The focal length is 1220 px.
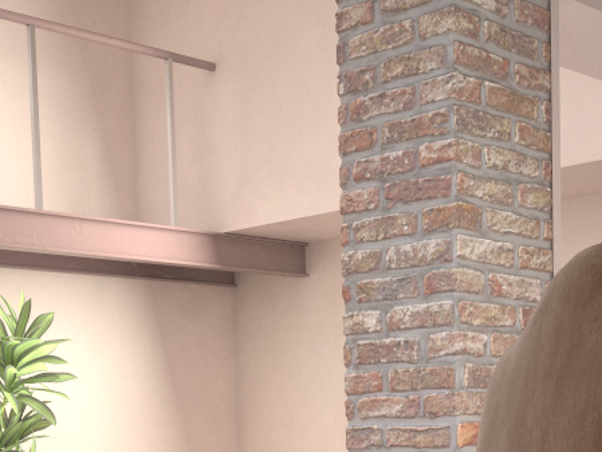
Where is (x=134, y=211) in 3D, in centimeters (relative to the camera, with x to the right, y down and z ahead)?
(-104, -7, 799)

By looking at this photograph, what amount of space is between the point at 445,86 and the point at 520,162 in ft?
1.03

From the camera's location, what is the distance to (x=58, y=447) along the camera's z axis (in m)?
7.22

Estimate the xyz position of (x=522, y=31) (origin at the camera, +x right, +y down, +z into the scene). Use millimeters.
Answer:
(579, -491, 3347)

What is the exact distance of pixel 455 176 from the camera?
10.1ft

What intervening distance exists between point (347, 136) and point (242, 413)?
16.6ft

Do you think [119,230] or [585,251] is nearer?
[585,251]

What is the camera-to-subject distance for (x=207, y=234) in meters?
7.30

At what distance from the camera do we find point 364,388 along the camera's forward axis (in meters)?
3.22

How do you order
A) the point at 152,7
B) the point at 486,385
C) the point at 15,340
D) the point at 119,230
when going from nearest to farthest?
1. the point at 486,385
2. the point at 15,340
3. the point at 119,230
4. the point at 152,7

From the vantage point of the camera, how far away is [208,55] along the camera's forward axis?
7590mm

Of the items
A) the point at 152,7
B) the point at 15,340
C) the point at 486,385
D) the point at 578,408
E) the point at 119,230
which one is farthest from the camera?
the point at 152,7

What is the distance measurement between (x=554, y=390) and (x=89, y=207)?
23.3ft

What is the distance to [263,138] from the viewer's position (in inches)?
283

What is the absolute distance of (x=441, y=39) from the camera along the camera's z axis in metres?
3.16

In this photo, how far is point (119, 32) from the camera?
8119 millimetres

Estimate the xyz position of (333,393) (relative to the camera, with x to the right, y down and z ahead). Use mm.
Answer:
(194, 1021, 7546)

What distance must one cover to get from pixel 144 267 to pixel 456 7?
194 inches

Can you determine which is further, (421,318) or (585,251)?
(421,318)

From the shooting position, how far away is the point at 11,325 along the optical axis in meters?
6.47

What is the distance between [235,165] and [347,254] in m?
4.08

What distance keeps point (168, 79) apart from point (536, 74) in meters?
4.18
